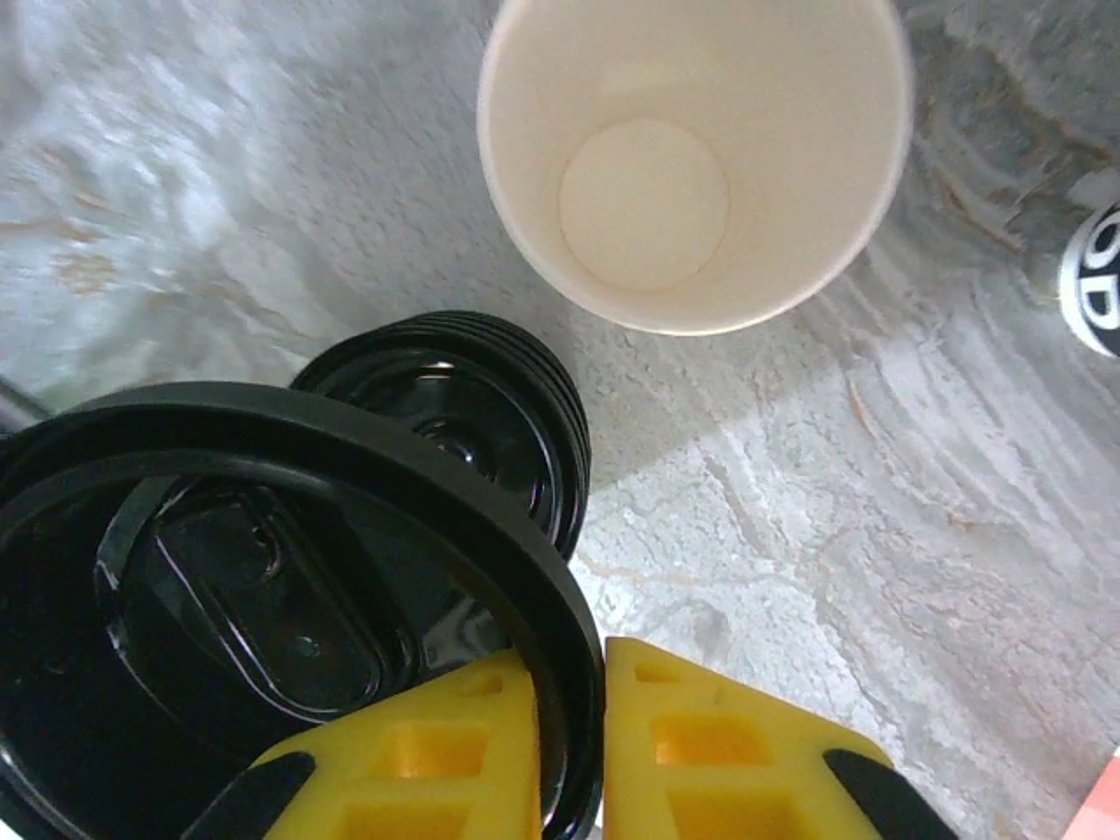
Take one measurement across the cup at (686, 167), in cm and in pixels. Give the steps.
Actual size ≈ 8.4 cm
Opposite edges: (483, 167), (902, 167)
Size in pixels = 902 − 483 = 419 px
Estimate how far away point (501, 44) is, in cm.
13.5
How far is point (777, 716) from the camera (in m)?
0.070
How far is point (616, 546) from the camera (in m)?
0.263
